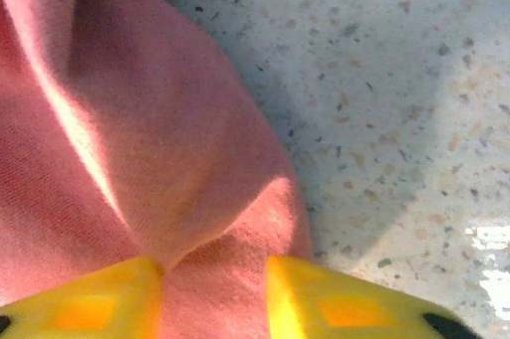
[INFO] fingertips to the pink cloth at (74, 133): 4.6cm
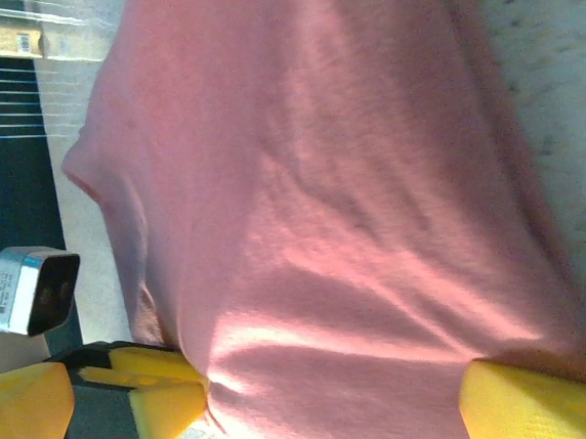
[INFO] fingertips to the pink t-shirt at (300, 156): 7.2cm
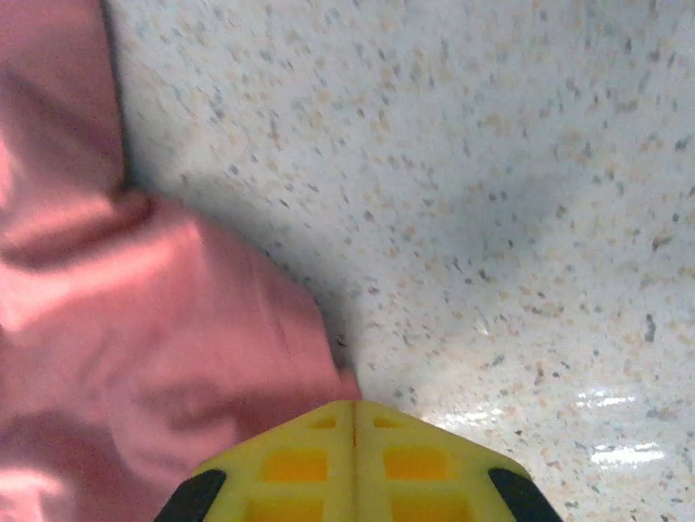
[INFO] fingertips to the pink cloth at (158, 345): 10.2cm
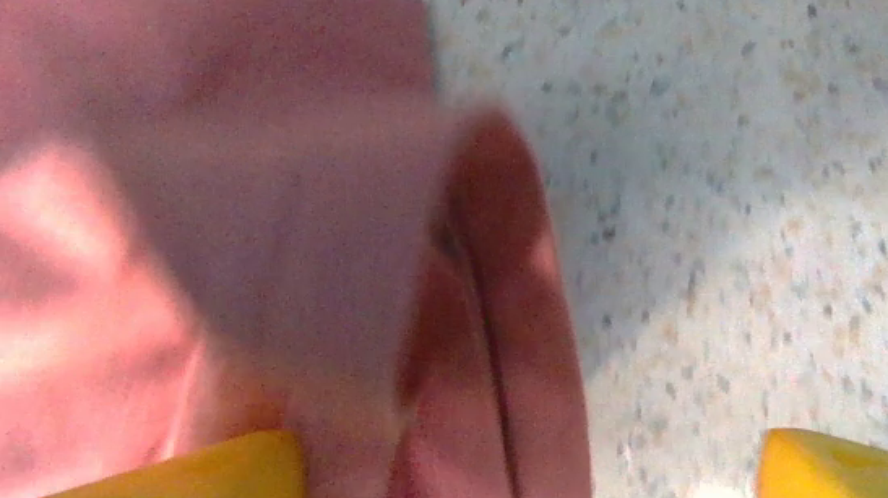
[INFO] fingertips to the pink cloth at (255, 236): 5.6cm
